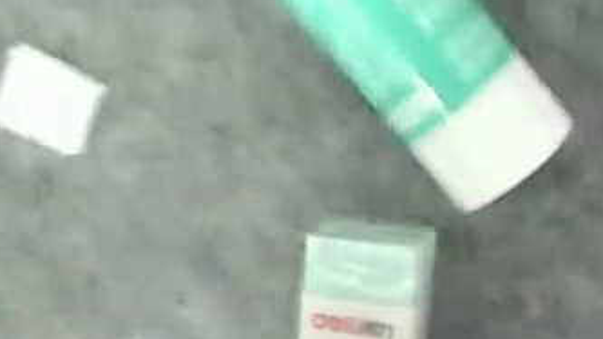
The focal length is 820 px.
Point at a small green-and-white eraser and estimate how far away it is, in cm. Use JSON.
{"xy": [355, 330], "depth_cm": 12.1}
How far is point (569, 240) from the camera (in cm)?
13.2
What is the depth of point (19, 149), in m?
0.134
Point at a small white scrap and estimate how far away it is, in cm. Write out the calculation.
Location: (47, 100)
Edge pixels: (28, 138), (62, 62)
Size in pixels = √((62 − 28)² + (138 − 62)²) = 83 px
Physical size ≈ 1.4 cm
Depth = focal length × physical size ÷ size in pixels = 820 × 1.4 ÷ 83 = 13.8 cm
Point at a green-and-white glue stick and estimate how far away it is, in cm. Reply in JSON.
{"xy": [377, 19], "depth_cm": 11.3}
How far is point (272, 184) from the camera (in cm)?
13.3
